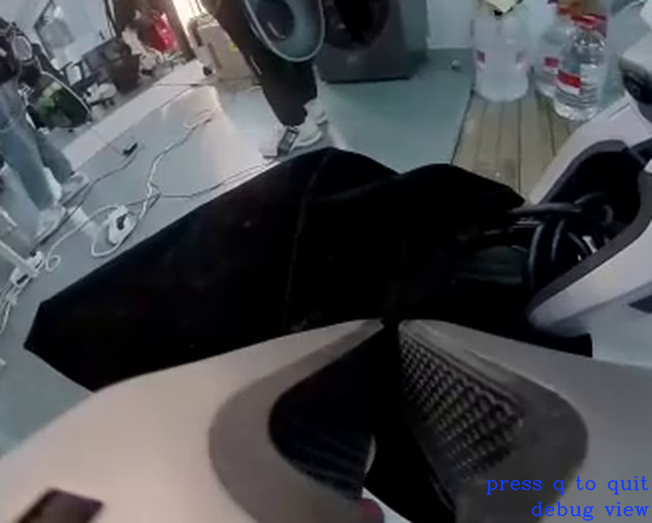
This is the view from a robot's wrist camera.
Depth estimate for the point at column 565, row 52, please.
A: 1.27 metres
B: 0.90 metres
B
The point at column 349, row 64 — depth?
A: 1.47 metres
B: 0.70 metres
A
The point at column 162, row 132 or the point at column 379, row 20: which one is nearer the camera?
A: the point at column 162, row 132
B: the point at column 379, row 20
B
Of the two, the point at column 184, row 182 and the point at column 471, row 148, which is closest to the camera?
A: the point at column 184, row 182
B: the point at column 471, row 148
B
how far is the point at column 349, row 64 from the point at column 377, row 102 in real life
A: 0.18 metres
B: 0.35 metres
B
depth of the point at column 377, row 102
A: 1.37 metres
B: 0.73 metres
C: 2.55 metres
A
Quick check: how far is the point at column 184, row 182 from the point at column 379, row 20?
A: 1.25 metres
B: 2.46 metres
A
